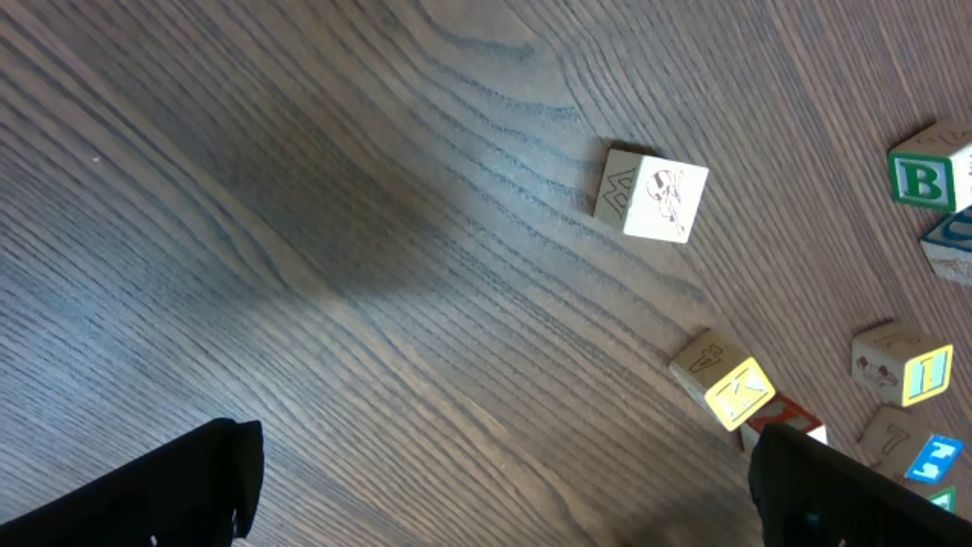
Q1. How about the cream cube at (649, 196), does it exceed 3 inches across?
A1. No

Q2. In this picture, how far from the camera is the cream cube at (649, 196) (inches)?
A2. 7.5

